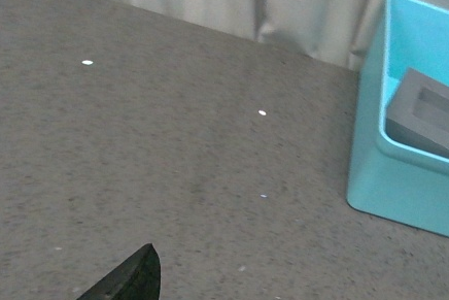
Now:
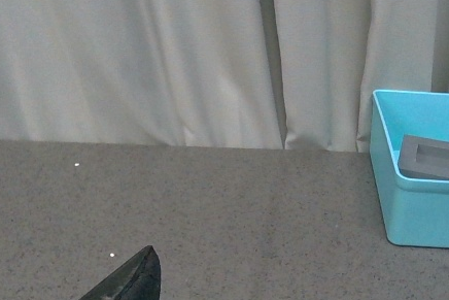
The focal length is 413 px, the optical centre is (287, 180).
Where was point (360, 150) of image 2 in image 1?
[351, 66]
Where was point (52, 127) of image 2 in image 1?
out of view
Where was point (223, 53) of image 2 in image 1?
out of view
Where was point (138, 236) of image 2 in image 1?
[24, 121]
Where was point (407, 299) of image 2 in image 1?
[344, 286]
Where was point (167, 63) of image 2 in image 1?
out of view
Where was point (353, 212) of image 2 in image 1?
[315, 151]
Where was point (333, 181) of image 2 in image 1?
[303, 102]
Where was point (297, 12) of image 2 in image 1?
out of view
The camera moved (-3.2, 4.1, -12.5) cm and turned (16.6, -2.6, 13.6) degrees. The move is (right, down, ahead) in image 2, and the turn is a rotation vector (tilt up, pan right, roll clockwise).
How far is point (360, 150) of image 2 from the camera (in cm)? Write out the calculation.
In image 1: (351, 66)
Lens distortion: small
Corrected for the turn = (351, 66) rotated by (-16.6, 2.6, -13.6) degrees = (353, 174)
Shift in y = 174 - 150 = 24 px
Pixels from centre = 174 - 180 = -6 px
Depth = (focal length · move down - pixels from centre · move ahead) / shift = (413 · 4.1 - (-6) · (-12.5)) / 24 = (1693.3 - 75) / 24 = 1618.3 / 24 = 67.4 cm
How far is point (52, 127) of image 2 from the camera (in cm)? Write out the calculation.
In image 1: out of view, so can't triangulate
Depth ≈ 65.7 cm
